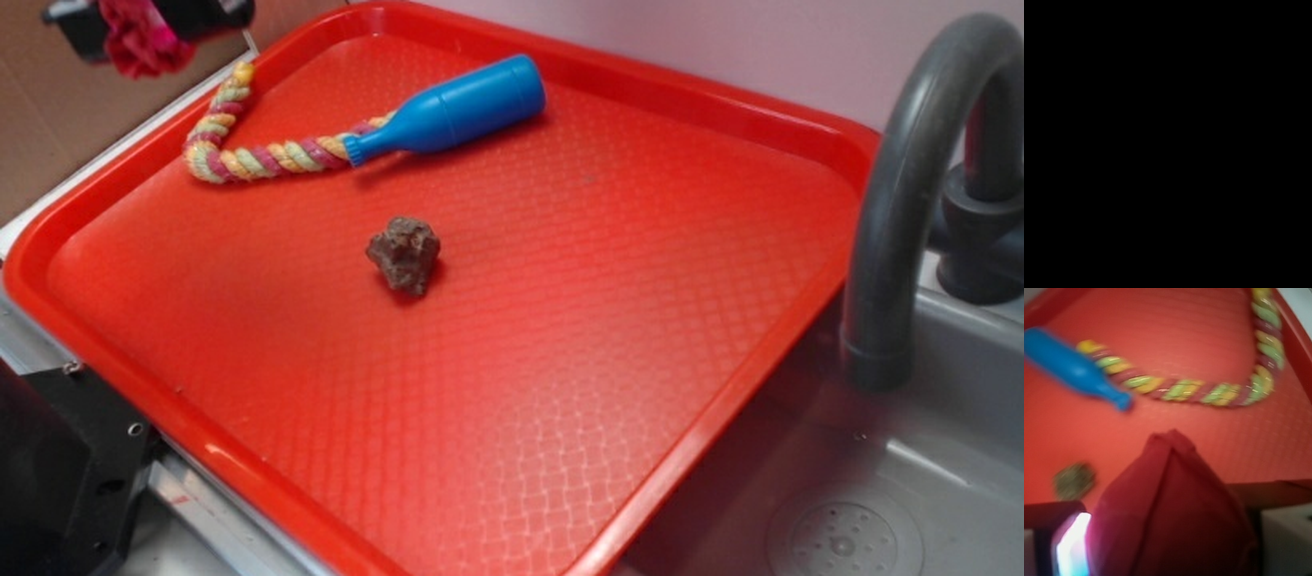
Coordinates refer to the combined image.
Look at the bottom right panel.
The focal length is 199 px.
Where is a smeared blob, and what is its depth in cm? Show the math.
Position in the image: (1074, 480)
Endpoints: (1052, 483), (1094, 479)
Span in the image = √((1094 − 1052)² + (483 − 479)²) = 42 px
True span ≈ 3.5 cm
Depth = focal length × true span / span in the image = 199 × 3.5 / 42 = 16.6 cm
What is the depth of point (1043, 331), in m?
0.165
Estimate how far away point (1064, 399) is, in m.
0.186
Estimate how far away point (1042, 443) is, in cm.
19.3
